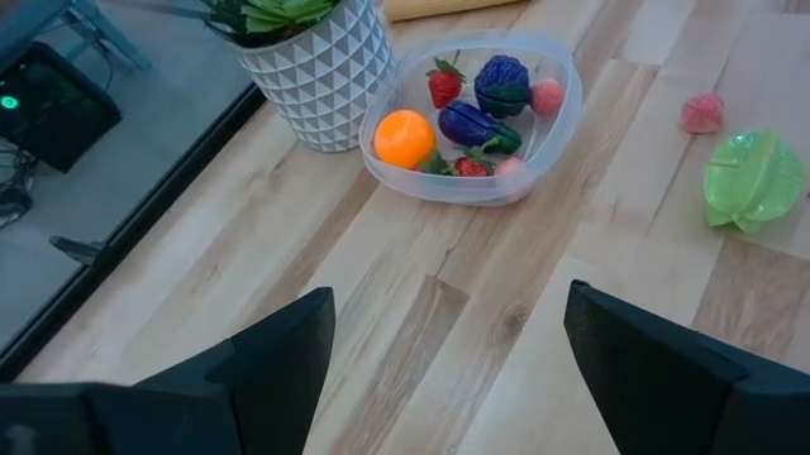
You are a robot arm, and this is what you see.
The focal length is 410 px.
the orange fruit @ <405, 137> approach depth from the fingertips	24.6 centimetres
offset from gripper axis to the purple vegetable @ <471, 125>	Right 4.1 centimetres, up 2.2 centimetres
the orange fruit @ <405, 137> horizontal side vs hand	Left
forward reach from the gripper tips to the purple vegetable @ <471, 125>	25.2 centimetres
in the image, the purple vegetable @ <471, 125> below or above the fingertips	Above
